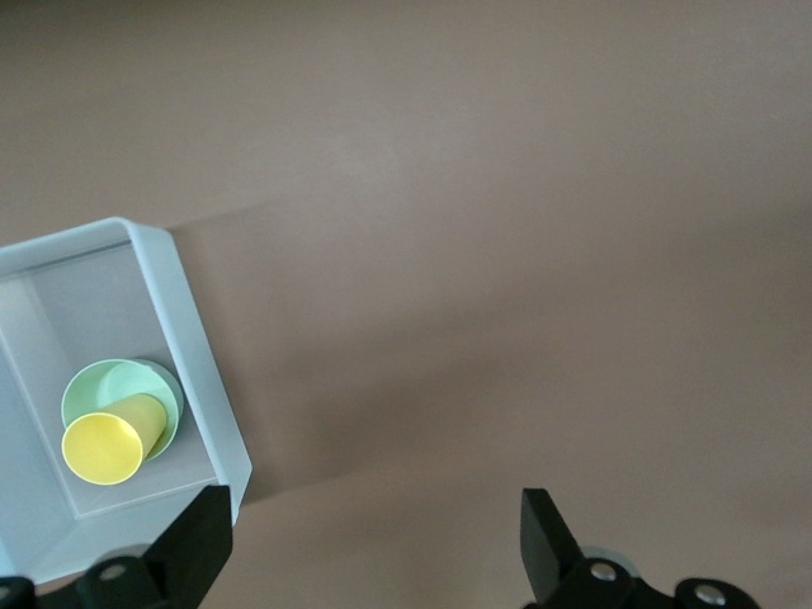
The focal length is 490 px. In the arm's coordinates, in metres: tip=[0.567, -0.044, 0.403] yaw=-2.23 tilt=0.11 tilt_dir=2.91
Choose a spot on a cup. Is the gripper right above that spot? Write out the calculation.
Cup: pixel (113, 442)
Where the gripper would land: (384, 298)
Offset right in the picture ≈ -0.276 m
Offset up in the picture ≈ -0.124 m
Picture right, in the arm's axes = (cos(yaw), sin(yaw)) = (cos(-2.23), sin(-2.23)) = (-0.612, -0.790)
Picture up, in the arm's axes = (-sin(yaw), cos(yaw)) = (0.790, -0.612)
Move = offset right × picture right + offset up × picture up = -0.276 × (-0.612, -0.790) + (-0.124) × (0.790, -0.612) = (0.071, 0.294) m
New position = tip + move = (0.567, -0.044) + (0.071, 0.294) = (0.638, 0.250) m
Distance to move = √(0.071² + 0.294²) = 0.302 m
Lined up (within 0.02 m)? 0.302 ≥ 0.02, so no
